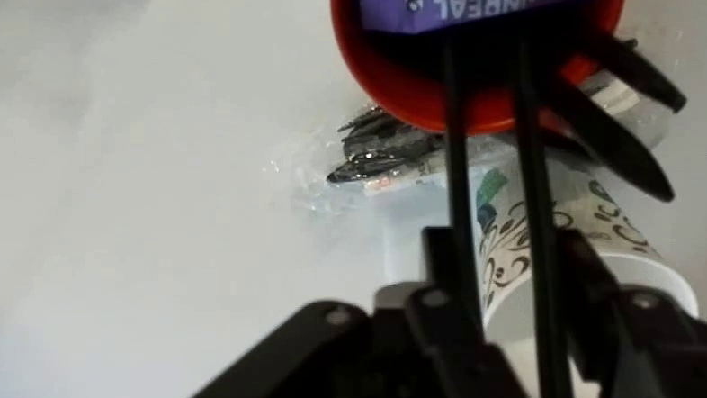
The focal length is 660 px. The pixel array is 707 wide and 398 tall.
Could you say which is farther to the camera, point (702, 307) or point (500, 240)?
point (702, 307)

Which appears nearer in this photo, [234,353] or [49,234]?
[49,234]

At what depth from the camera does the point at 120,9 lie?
1.004 ft

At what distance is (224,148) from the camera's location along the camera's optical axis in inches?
13.62

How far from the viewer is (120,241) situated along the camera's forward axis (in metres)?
0.382

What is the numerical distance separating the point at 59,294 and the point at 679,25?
14.68 inches

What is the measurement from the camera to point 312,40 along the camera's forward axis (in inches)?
12.33

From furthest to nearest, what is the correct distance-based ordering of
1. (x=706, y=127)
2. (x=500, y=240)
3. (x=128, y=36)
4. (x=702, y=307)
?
1. (x=702, y=307)
2. (x=706, y=127)
3. (x=128, y=36)
4. (x=500, y=240)

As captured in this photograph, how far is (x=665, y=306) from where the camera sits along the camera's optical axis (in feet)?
0.407

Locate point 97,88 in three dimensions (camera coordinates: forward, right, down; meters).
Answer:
(0.329, -0.125, -0.054)

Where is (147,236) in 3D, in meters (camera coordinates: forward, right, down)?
(0.380, -0.117, 0.021)

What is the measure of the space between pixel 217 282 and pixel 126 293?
0.186 ft

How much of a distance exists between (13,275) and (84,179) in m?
0.088

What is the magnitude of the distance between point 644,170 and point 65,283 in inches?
13.30

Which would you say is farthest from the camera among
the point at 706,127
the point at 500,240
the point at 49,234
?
the point at 49,234

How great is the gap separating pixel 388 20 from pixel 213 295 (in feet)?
0.857

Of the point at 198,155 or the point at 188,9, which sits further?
the point at 198,155

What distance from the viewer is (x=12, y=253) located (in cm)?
38.8

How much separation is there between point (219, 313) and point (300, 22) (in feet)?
0.641

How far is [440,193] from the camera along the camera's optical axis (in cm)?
36.0

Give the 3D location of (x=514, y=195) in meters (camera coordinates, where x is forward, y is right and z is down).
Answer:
(0.303, 0.074, -0.001)

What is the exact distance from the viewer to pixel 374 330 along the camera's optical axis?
0.125 meters

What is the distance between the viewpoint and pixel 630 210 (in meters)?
0.365
